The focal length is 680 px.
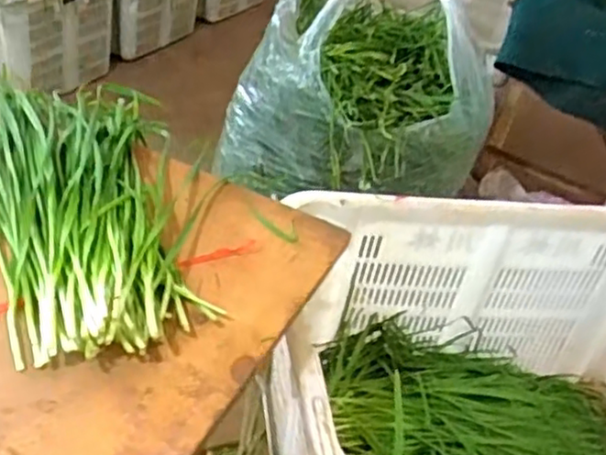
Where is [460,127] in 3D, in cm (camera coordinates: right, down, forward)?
(30.8, -19.4, 138.7)

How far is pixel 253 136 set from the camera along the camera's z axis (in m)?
1.558

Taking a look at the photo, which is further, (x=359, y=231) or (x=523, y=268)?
(x=523, y=268)

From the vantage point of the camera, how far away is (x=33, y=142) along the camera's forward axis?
0.753 metres

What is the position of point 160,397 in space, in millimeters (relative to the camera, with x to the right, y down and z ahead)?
(-117, 140, 551)

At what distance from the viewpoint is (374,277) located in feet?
3.371

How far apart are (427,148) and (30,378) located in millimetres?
1025

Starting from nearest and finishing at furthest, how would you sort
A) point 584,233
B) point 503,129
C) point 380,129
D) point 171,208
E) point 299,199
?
point 171,208 < point 299,199 < point 584,233 < point 380,129 < point 503,129

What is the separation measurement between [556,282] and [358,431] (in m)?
0.413

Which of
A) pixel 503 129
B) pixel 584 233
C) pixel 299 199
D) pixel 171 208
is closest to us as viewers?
pixel 171 208

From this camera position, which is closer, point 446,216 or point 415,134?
point 446,216

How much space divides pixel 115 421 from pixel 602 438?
92.1cm

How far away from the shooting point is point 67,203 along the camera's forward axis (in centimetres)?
66.5

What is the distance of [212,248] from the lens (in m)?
0.708

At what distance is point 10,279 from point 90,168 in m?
0.150

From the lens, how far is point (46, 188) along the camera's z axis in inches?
26.88

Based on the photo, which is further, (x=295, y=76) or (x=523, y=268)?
(x=295, y=76)

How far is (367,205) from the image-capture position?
37.41 inches

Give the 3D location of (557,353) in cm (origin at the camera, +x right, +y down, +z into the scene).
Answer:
(43.2, 21.6, 118.9)

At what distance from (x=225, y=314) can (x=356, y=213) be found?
1.183ft

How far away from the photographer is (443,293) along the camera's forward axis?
1.072 m

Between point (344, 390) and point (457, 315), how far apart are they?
23.7 centimetres

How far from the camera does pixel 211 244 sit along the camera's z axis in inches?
27.97
